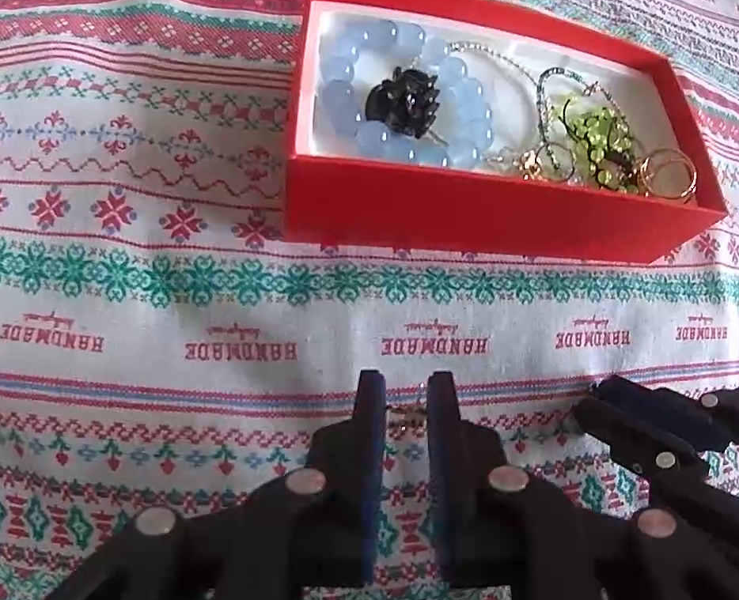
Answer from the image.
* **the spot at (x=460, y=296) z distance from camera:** 18.0 cm
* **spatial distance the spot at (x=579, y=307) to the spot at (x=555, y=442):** 5.6 cm
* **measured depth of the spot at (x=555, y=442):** 17.6 cm
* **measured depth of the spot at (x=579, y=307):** 18.8 cm
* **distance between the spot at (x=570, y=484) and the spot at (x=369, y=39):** 18.9 cm
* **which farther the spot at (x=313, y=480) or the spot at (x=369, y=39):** the spot at (x=369, y=39)
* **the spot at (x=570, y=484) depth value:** 16.9 cm
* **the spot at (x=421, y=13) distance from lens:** 17.4 cm
